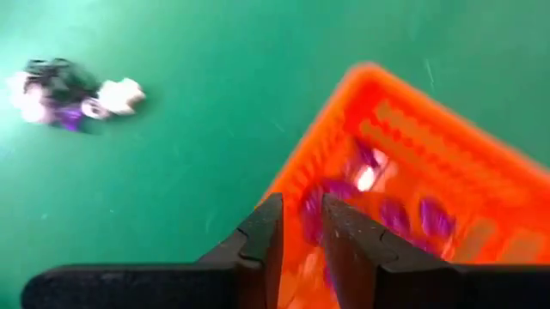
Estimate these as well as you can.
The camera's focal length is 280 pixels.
Prompt: Across, is the small purple trinket at (438, 222) bigger than 0.031 metres? Reply YES or NO.
Response: NO

